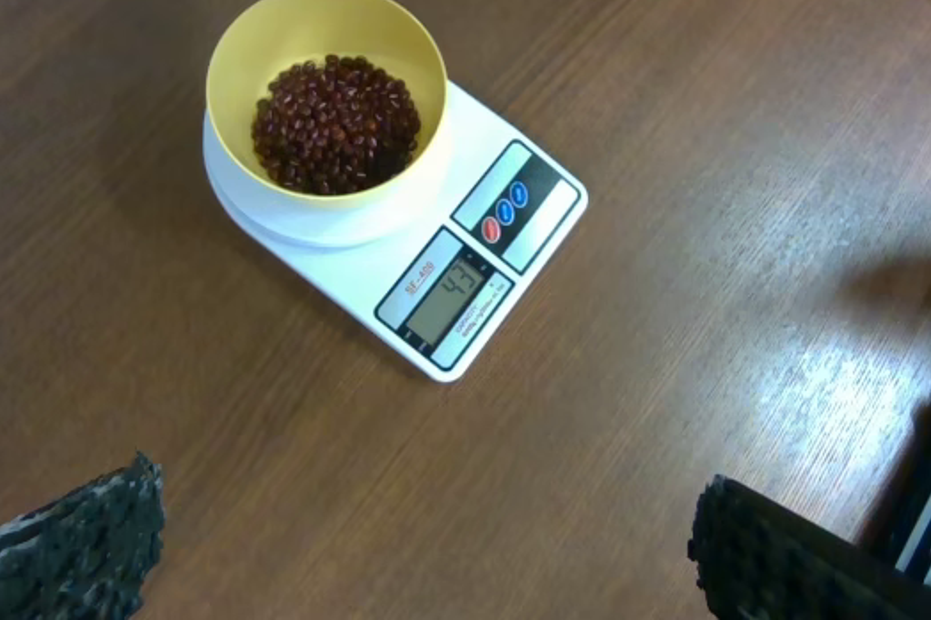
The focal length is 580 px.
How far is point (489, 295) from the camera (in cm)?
34.1
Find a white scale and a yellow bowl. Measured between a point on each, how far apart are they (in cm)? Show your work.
White scale: pixel (427, 265), depth ≈ 33.7 cm
Yellow bowl: pixel (313, 22), depth ≈ 31.5 cm
Difference in the image plane ≈ 14.6 cm
Depth difference = 33.7 − 31.5 = 2.2 cm
Total distance = √(difference in the image plane² + depth difference²) = √(14.6² + 2.2²) = 14.8 cm
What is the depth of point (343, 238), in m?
0.32
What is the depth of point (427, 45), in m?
0.30
